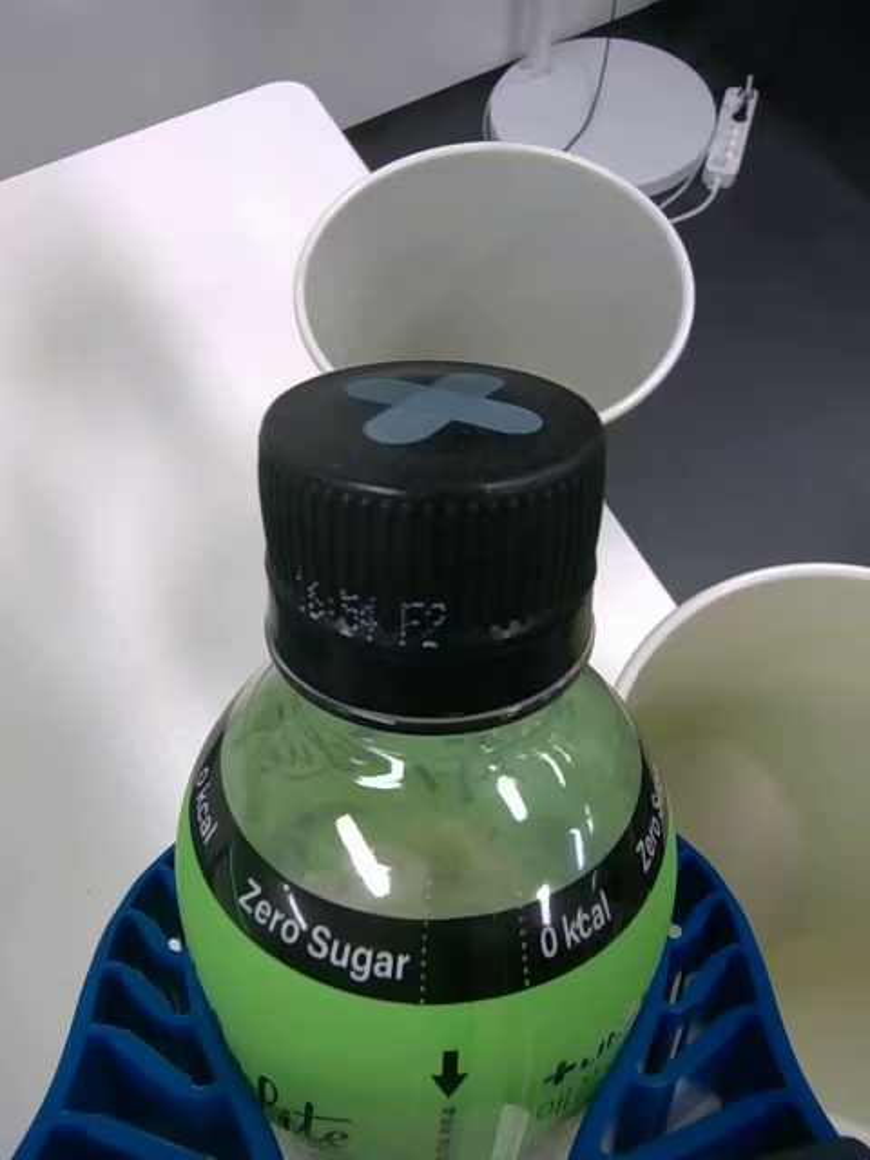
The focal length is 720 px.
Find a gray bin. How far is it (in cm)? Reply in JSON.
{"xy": [495, 272], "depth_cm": 48.5}
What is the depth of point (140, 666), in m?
0.54
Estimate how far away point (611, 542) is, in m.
0.57
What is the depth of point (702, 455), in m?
1.42
